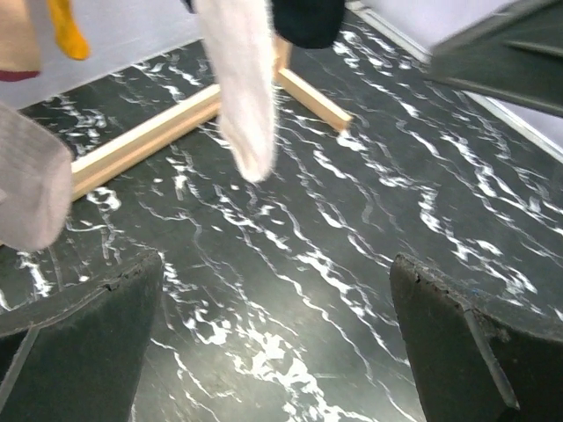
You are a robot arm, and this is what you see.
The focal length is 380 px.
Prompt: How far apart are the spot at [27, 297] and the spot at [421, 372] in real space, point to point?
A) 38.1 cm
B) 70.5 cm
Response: A

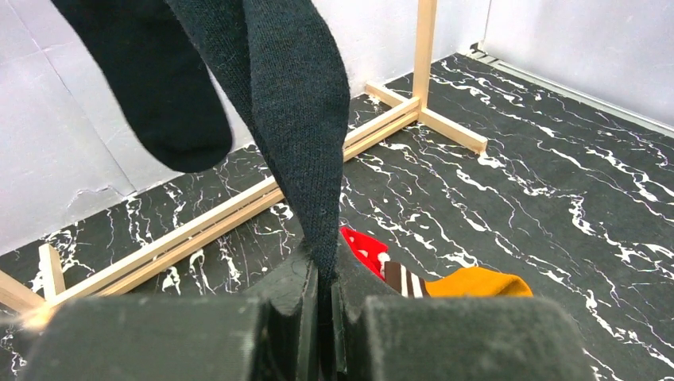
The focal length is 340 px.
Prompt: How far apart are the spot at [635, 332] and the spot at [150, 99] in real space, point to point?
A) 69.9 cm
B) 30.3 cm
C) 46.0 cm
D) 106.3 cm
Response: C

